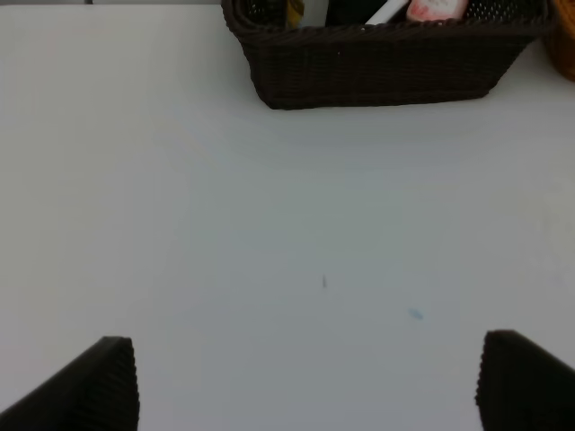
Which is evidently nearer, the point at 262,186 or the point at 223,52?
the point at 262,186

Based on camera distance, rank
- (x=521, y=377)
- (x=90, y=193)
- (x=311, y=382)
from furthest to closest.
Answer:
(x=90, y=193) → (x=311, y=382) → (x=521, y=377)

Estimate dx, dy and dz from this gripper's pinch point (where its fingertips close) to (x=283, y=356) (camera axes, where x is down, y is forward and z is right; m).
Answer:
(0.065, 0.250, -0.009)

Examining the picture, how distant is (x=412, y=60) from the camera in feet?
1.50

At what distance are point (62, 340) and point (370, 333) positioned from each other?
21.2cm

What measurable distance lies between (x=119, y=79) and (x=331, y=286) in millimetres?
304

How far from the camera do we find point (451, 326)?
0.39 metres

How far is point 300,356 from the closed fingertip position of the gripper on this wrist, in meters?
0.26

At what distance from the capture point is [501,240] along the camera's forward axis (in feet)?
1.45

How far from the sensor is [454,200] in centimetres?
46.5

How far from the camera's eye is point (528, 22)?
0.42 m

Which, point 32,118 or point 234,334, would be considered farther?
point 32,118

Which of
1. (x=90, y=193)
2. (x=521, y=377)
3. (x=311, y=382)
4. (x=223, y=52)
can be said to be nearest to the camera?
(x=521, y=377)

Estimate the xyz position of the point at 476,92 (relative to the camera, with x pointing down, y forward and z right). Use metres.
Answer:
(-0.117, 0.509, 0.171)

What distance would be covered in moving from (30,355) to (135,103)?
9.98 inches

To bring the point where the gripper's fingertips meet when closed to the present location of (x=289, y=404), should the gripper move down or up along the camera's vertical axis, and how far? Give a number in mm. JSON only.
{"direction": "down", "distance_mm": 90}

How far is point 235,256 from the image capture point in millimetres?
421

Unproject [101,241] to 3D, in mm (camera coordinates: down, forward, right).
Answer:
(18, 423, -147)

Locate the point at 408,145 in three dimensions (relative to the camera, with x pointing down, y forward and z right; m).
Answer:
(-0.068, 0.503, 0.107)

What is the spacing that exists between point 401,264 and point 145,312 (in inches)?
7.64

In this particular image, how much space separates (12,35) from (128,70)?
13.8cm

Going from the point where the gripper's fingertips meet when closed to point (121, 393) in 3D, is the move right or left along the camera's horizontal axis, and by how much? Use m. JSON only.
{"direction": "left", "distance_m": 0.038}

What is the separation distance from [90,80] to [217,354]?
316mm

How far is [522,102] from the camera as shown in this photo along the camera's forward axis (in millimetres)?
544

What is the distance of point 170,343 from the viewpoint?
0.38 meters

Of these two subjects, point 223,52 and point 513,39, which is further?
point 223,52

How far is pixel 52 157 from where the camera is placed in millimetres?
473
